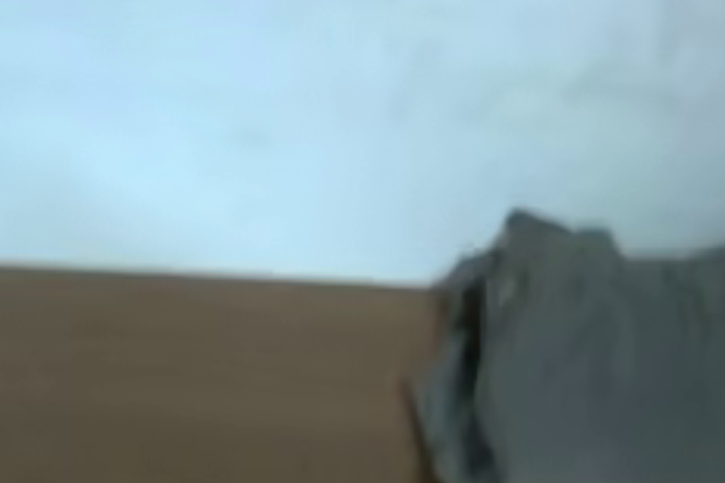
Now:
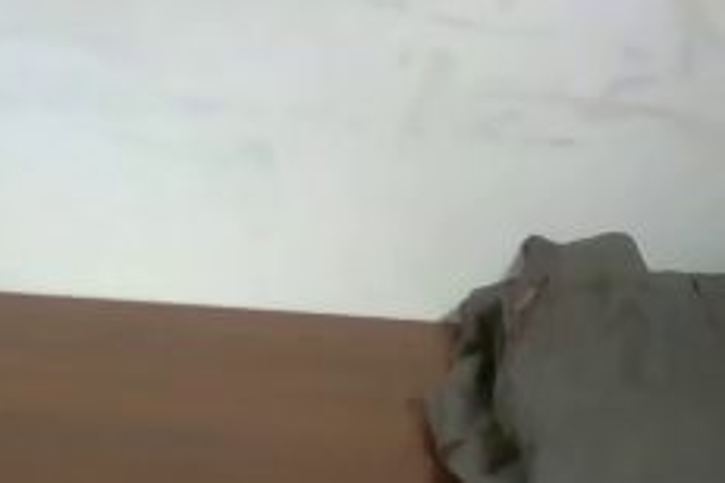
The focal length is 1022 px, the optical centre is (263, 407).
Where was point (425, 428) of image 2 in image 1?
[413, 418]
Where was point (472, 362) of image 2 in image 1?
[458, 343]
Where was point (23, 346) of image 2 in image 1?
[39, 330]
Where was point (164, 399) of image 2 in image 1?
[174, 388]
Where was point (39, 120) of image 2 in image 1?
[39, 107]
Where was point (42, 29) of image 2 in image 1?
[36, 21]
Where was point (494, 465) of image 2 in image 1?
[473, 466]
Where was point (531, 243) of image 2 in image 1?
[516, 217]
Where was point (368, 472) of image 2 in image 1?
[362, 465]
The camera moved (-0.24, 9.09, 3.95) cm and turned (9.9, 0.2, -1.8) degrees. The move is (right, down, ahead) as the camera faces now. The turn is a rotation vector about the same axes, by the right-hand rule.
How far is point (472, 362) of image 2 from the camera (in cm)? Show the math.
Match in image 1: (458, 343)
Lens distortion: small
With the camera's turn undone = (458, 343) rotated by (-9.9, -0.2, 1.8) degrees = (454, 526)
Parallax in y = 526 - 362 = 164 px
Pixels from centre = 526 - 407 = 119 px
Depth = (focal length × move down - pixels from centre × move ahead) / parallax = (1022 × 9.09 - 119 × 3.95) / 164 = (9289.98 - 470.05) / 164 = 8819.93 / 164 = 53.8 cm
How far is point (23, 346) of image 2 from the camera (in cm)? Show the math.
Match in image 1: (39, 330)
Lens distortion: small
With the camera's turn undone = (39, 330) rotated by (-9.9, -0.2, 1.8) degrees = (35, 500)
Parallax in y = 500 - 346 = 154 px
Pixels from centre = 500 - 407 = 93 px
Depth = (focal length × move down - pixels from centre × move ahead) / parallax = (1022 × 9.09 - 93 × 3.95) / 154 = (9289.98 - 367.35) / 154 = 8922.63 / 154 = 57.9 cm
